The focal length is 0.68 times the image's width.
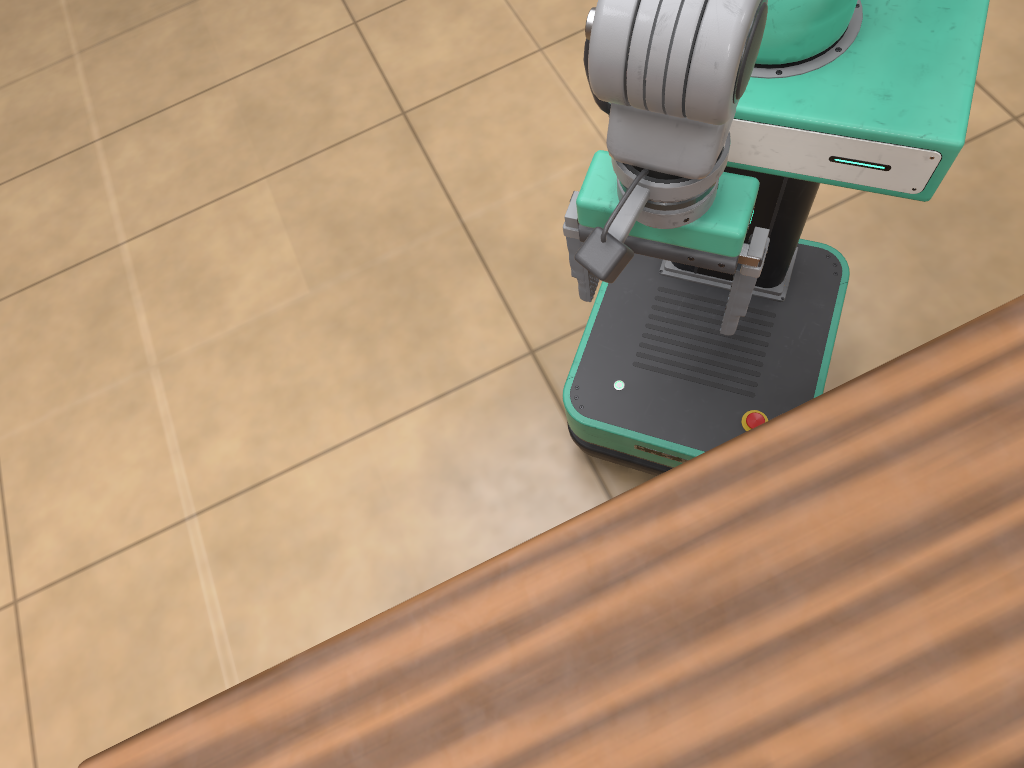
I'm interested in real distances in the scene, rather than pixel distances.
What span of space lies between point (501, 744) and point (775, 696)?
23.7cm

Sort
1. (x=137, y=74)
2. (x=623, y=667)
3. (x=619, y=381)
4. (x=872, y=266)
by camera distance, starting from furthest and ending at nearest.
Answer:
(x=137, y=74) → (x=872, y=266) → (x=619, y=381) → (x=623, y=667)

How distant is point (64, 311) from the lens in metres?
1.981

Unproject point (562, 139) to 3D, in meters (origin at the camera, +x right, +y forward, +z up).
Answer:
(0.140, 1.957, 0.679)

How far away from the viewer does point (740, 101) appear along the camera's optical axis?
0.640 metres

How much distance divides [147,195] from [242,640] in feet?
4.457

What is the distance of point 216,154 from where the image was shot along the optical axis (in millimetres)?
2136

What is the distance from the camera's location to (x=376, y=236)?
1921mm

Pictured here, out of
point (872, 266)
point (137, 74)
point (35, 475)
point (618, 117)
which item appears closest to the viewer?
point (618, 117)

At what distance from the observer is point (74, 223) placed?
2.110 m

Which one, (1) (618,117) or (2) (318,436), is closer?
(1) (618,117)

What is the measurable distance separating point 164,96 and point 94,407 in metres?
1.082

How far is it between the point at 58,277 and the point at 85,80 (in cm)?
79.3

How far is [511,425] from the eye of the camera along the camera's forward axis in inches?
64.65

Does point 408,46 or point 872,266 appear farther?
point 408,46

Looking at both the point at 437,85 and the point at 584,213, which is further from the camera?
the point at 437,85

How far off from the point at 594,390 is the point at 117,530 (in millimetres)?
1197

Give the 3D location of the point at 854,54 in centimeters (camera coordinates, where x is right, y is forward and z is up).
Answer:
(31.2, 64.2, 30.0)

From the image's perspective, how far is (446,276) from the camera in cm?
183.4

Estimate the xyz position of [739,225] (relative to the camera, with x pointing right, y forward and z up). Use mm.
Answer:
(143, 442, 99)

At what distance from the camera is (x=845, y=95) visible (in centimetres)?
62.5

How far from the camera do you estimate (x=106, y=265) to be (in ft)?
6.645

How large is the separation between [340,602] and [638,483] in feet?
2.298
